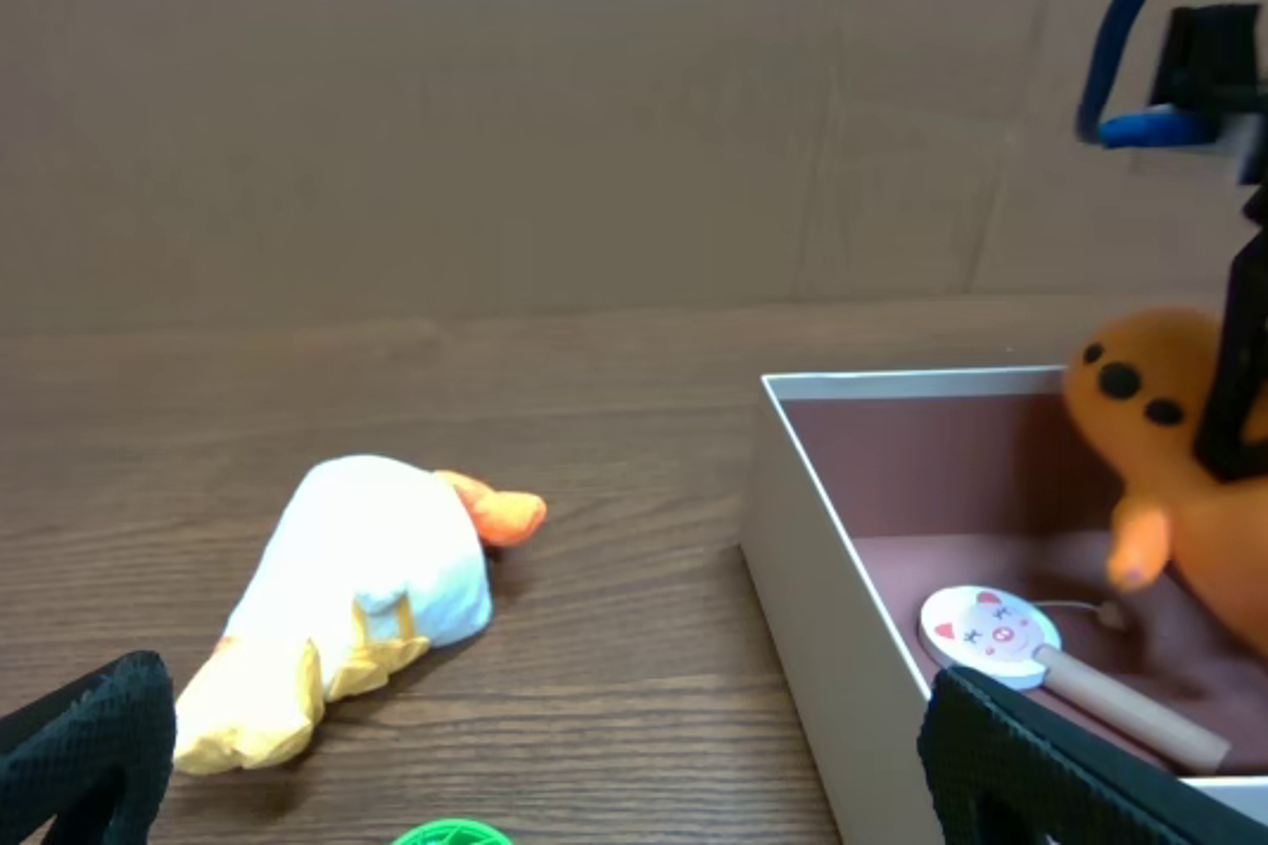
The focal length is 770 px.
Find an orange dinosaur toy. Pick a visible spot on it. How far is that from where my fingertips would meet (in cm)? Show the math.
Where the fingertips would meet: pixel (546, 694), depth ≈ 9.5 cm
Orange dinosaur toy: pixel (1228, 528), depth ≈ 25.3 cm
Forward = object depth − fingertip depth = 25.3 − 9.5 = 15.8 cm
Right of the fingertips ≈ 22.5 cm
Down from the fingertips ≈ 0.2 cm
Distance = √(forward² + right² + down²) = √(15.8² + 22.5² + 0.2²) = 27.5 cm
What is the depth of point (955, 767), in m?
0.088
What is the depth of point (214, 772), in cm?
25.0
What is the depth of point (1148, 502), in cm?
27.4
